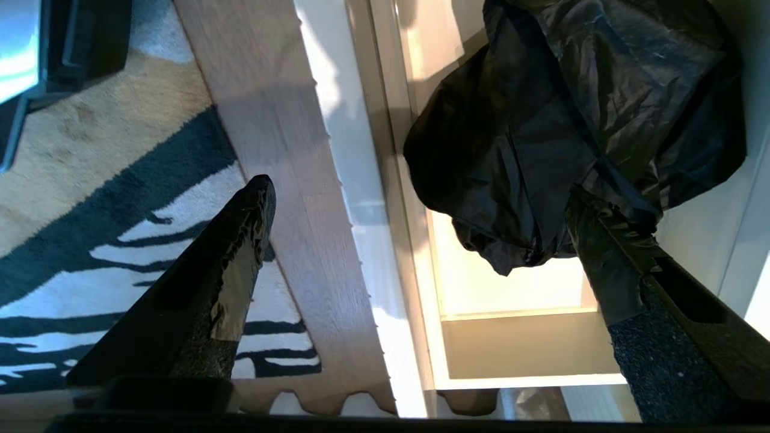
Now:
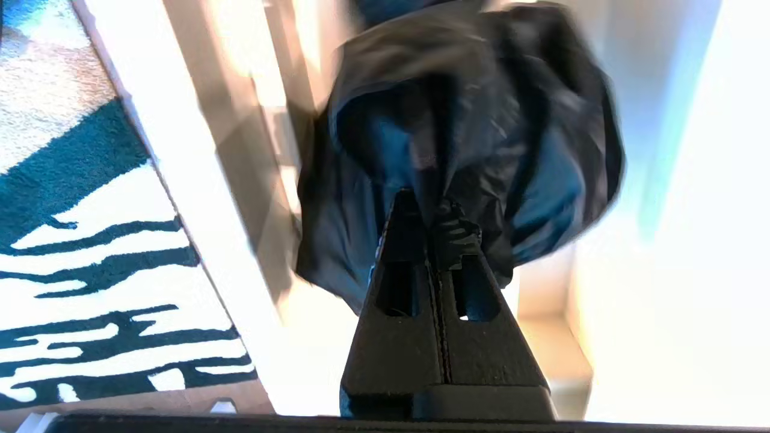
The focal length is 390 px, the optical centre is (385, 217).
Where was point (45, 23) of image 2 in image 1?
[160, 42]
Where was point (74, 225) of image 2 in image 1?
[169, 220]
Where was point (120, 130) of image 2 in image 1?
[214, 134]
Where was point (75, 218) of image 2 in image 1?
[170, 214]
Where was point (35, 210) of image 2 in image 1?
[139, 206]
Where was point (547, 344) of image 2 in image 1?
hidden
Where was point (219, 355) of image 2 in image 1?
[287, 347]
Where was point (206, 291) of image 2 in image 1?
[279, 284]
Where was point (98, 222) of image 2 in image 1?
[190, 219]
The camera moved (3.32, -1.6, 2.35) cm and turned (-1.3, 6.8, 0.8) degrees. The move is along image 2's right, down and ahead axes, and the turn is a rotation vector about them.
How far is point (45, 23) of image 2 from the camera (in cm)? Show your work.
Match in image 1: (160, 42)
Lens distortion: small
With the camera's turn undone = (160, 42) rotated by (1.3, -6.8, -0.8) degrees = (88, 20)
Shift in x = 88 − 45 = 43 px
Pixels from centre = 88 − 385 = -297 px
Depth = (focal length × move right − pixels from centre × move ahead) ÷ shift = (390 × 3.32 − (-297) × 2.35) ÷ 43 = (1294.8 − (-697.95)) ÷ 43 = 1992.75 ÷ 43 = 46.3 cm
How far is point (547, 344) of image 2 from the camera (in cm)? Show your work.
Match in image 1: hidden, so can't triangulate
Depth ≈ 32.2 cm
